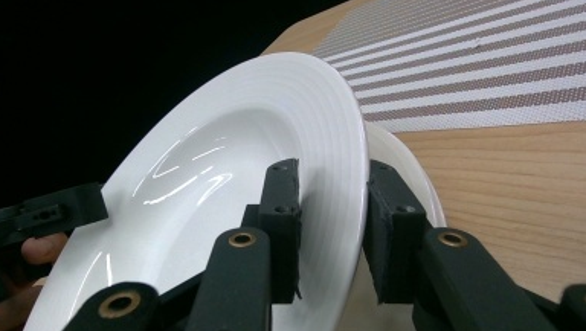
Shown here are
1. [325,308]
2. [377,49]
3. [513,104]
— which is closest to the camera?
[325,308]

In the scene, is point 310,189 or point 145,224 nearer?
point 310,189

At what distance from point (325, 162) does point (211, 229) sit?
0.386 ft

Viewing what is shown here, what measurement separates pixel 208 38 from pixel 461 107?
46.60 inches

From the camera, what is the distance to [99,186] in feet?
0.66

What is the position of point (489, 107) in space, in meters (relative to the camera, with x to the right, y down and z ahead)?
(0.114, -0.034, 0.189)

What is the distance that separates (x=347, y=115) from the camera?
0.330 feet

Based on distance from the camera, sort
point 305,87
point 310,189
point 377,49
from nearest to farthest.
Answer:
point 310,189 → point 305,87 → point 377,49

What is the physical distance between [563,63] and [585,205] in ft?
0.33

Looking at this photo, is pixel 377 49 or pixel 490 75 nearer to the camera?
pixel 490 75

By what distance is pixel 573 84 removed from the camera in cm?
16.7

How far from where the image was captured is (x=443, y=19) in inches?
12.08

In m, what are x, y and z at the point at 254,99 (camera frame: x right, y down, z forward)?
(-0.021, -0.035, 0.177)

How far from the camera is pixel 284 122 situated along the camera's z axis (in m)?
0.15

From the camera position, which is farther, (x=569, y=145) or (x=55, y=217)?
(x=55, y=217)

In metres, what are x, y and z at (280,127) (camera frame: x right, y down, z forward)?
(-0.006, -0.019, 0.162)

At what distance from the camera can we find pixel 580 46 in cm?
18.3

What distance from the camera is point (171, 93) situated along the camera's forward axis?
1.19 m

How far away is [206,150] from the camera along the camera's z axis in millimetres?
209

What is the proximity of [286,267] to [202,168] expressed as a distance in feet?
0.49

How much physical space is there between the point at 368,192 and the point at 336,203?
0.01 meters

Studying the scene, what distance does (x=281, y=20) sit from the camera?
4.412 ft

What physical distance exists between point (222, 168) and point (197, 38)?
1.14 meters
